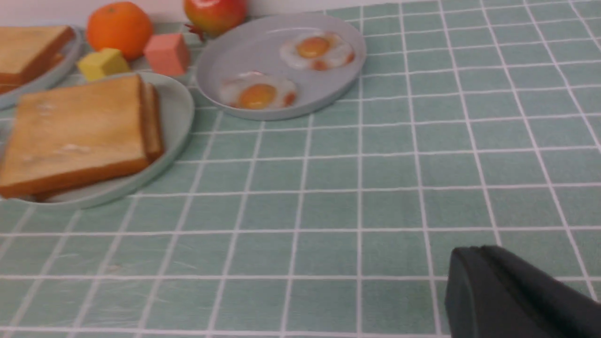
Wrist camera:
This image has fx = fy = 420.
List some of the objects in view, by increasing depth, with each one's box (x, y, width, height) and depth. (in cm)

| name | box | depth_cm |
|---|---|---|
| toasted bread slice | [0, 75, 150, 123] | 37.1 |
| toasted bread slice | [34, 83, 130, 119] | 37.9 |
| fried egg | [219, 72, 78, 38] | 44.3 |
| gray plate | [23, 72, 171, 137] | 44.7 |
| yellow block | [77, 48, 54, 34] | 47.3 |
| red block | [144, 33, 46, 43] | 48.5 |
| fried egg | [280, 31, 75, 39] | 48.5 |
| orange fruit | [86, 1, 67, 60] | 50.8 |
| toasted bread slice | [0, 25, 74, 60] | 51.0 |
| gray plate | [195, 14, 171, 106] | 52.3 |
| toasted bread slice | [0, 53, 64, 41] | 53.4 |
| gray plate | [0, 26, 83, 83] | 53.8 |

